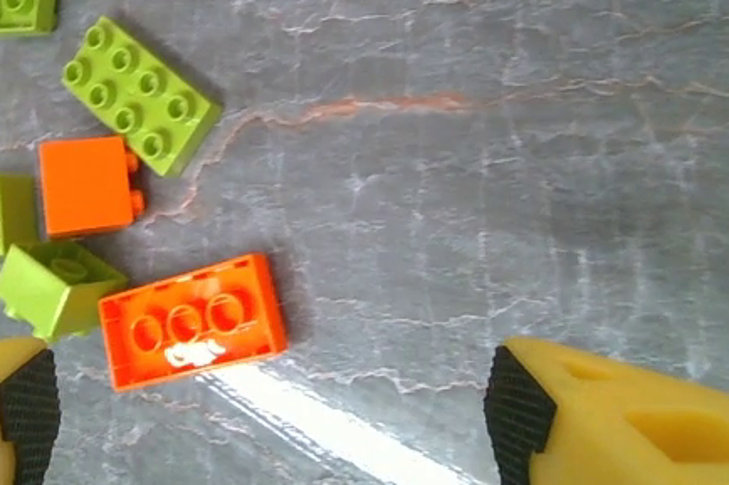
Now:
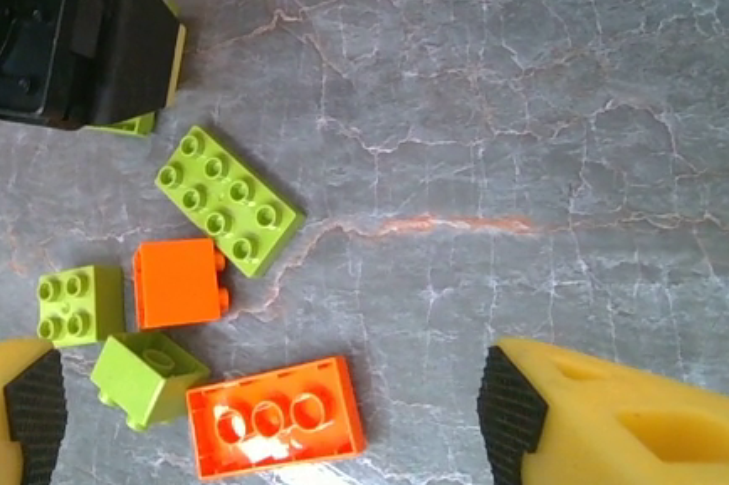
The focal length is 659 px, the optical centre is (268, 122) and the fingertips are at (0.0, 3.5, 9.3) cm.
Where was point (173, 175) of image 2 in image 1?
[80, 71]
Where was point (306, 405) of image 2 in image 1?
[223, 307]
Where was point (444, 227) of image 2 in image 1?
[369, 109]
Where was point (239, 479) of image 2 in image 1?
[159, 388]
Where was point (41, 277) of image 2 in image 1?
out of view
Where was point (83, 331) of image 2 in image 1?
out of view
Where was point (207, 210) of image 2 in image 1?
[116, 106]
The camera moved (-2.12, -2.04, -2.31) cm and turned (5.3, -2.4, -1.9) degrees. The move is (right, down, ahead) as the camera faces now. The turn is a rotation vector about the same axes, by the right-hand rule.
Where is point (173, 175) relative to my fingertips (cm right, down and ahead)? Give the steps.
Match in image 1: (80, 71)
Lens distortion: small
Corrected for the turn = (80, 71) rotated by (-5.3, 2.4, 1.9) degrees = (111, 127)
Parallax in x = 111 − 173 = -62 px
Pixels from centre = 111 − 268 = -157 px
Depth = (focal length × move right − pixels from centre × move ahead) ÷ parallax = (659 × (-2.12) − (-157) × (-2.31)) ÷ (-62) = (-1397.08 − 362.67) ÷ (-62) = -1759.75 ÷ (-62) = 28.4 cm
Right of the camera = (x − centre x) × depth ÷ focal length = (173 − 268) × 28.4 ÷ 659 = -4.1 cm
Down from the camera = (y − centre y) × depth ÷ focal length = (175 − 122) × 28.4 ÷ 659 = 2.3 cm
From the fingertips = (right, down, depth) − fingertips = (-4.1, 2.3, 28.4) − (0.0, 3.5, 9.3) = (-4.1, -1.2, 19.1) cm
If I closed now, would that point be between the fingertips? no
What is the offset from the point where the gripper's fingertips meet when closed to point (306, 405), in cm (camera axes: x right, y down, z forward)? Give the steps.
Match in image 1: (223, 307)
Lens distortion: small
Corrected for the turn = (223, 307) rotated by (-5.3, 2.4, 1.9) degrees = (242, 373)
Parallax in x = 242 − 306 = -64 px
Pixels from centre = 242 − 268 = -26 px
Depth = (focal length × move right − pixels from centre × move ahead) ÷ parallax = (659 × (-2.12) − (-26) × (-2.31)) ÷ (-64) = (-1397.08 − 60.06) ÷ (-64) = -1457.14 ÷ (-64) = 22.8 cm
Right of the camera = (x − centre x) × depth ÷ focal length = (306 − 268) × 22.8 ÷ 659 = 1.3 cm
Down from the camera = (y − centre y) × depth ÷ focal length = (405 − 122) × 22.8 ÷ 659 = 9.8 cm
From the fingertips = (right, down, depth) − fingertips = (1.3, 9.8, 22.8) − (0.0, 3.5, 9.3) = (1.3, 6.3, 13.5) cm
If I closed now, would that point be between the fingertips? no
